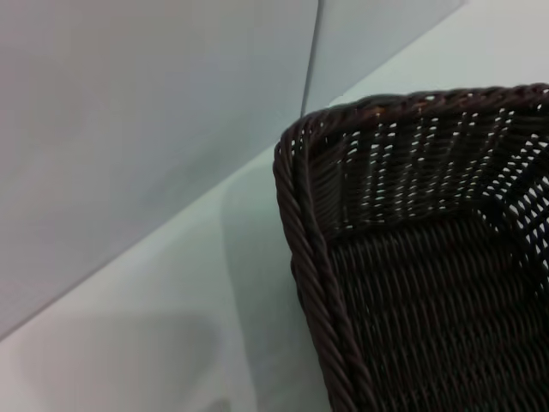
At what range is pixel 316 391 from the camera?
0.328 m

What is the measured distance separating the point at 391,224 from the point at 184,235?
0.493 feet

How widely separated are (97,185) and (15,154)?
6.2 cm

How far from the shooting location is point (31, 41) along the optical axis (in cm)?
18.9

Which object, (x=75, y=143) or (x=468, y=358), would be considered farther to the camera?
(x=468, y=358)

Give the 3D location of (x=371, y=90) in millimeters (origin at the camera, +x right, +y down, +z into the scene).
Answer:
(86, -98, 436)

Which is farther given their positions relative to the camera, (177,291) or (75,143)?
(177,291)

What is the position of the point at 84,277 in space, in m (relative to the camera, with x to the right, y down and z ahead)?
(-0.122, 0.046, 0.347)

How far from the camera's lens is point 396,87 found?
44.2 cm

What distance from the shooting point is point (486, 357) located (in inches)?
13.43

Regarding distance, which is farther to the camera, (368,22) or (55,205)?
(368,22)

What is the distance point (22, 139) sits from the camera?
22.3cm

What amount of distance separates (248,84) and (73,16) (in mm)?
138

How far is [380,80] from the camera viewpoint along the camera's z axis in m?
0.442

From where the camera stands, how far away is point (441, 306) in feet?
1.167

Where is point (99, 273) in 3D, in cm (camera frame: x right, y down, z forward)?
(-11.5, 4.4, 35.5)

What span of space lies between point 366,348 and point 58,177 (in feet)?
0.696

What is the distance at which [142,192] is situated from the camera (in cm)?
32.3

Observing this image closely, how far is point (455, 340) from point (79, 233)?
9.68 inches

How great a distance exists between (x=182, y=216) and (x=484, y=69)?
29.7 centimetres

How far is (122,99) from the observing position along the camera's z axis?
0.817 ft
